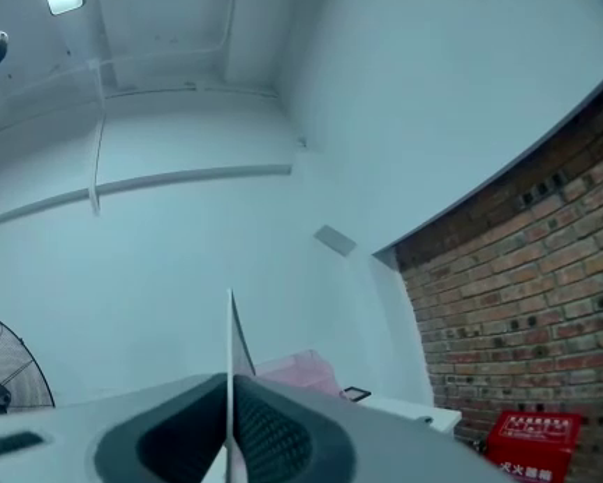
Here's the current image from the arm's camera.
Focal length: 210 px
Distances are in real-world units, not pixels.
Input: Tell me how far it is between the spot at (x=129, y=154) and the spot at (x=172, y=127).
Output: 13.6 inches
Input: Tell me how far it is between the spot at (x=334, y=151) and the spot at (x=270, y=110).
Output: 27.7 inches
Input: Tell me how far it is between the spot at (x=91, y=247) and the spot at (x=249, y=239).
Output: 32.7 inches
